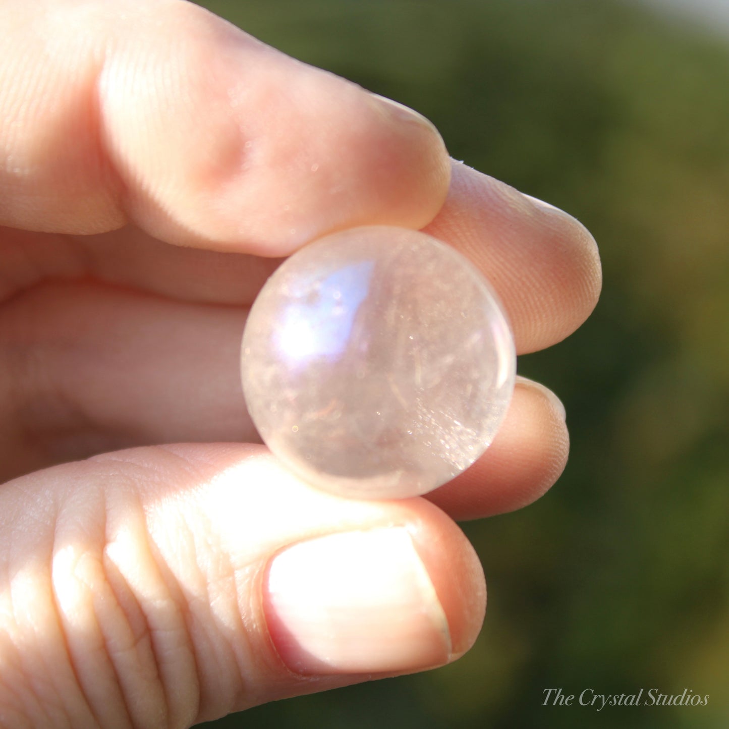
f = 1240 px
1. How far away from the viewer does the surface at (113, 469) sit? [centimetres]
Around 10.0 cm.
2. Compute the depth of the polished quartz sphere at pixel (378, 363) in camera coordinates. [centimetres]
I'd estimate 8.9 cm.
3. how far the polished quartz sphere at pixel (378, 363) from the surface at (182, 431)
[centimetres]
I get 3.8 cm.
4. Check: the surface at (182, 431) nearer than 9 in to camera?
Yep.
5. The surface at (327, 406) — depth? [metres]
That's 0.090 m.
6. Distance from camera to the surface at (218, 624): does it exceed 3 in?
Yep.
